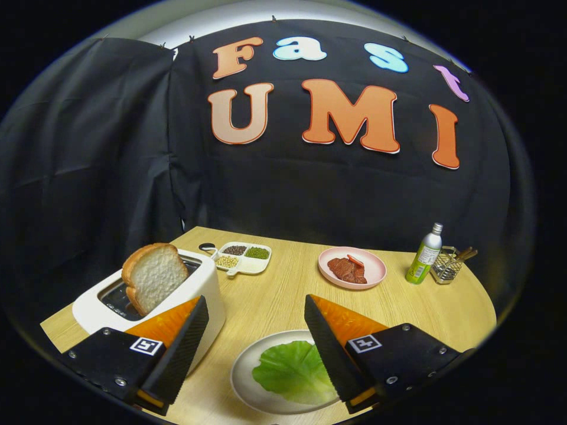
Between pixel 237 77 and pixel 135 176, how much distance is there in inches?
28.71

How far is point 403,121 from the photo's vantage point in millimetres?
553

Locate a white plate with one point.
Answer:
(241,378)

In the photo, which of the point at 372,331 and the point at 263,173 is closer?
the point at 372,331

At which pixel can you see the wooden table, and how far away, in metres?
(275, 295), 0.410 metres

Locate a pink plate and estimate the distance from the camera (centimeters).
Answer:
[377, 270], 51.3 centimeters

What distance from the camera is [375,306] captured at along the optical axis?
0.38m

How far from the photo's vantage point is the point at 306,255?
615 millimetres

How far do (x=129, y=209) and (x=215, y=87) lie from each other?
0.81m

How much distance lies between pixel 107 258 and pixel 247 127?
3.137 feet

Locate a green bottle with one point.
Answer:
(424, 255)

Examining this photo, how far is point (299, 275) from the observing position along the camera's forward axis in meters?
0.50

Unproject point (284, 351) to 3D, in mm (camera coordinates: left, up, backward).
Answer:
(-13, -257, -236)

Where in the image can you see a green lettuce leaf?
(290, 369)

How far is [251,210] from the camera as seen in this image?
2.906 ft

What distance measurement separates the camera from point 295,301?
15.59 inches

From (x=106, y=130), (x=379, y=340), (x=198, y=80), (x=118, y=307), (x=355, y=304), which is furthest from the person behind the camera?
(x=198, y=80)

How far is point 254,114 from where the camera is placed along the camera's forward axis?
2.366 feet

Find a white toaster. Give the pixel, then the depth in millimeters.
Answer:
[209, 278], 224 millimeters

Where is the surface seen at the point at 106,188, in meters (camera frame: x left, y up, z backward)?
(0.759, 0.135, -0.571)

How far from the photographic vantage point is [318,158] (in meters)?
0.72

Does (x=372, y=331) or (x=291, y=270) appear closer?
(x=372, y=331)

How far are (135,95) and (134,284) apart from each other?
1.03 meters
